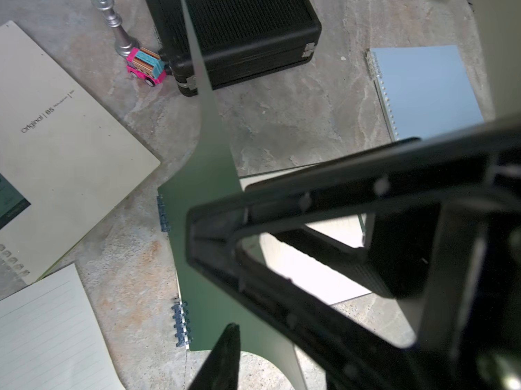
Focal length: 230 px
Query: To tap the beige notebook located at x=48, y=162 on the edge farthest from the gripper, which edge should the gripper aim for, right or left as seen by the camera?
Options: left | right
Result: left
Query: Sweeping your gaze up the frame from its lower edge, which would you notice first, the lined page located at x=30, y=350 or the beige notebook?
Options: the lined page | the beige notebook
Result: the lined page
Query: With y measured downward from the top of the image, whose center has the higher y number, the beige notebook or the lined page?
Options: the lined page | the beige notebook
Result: the lined page
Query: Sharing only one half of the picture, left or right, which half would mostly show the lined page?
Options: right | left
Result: left
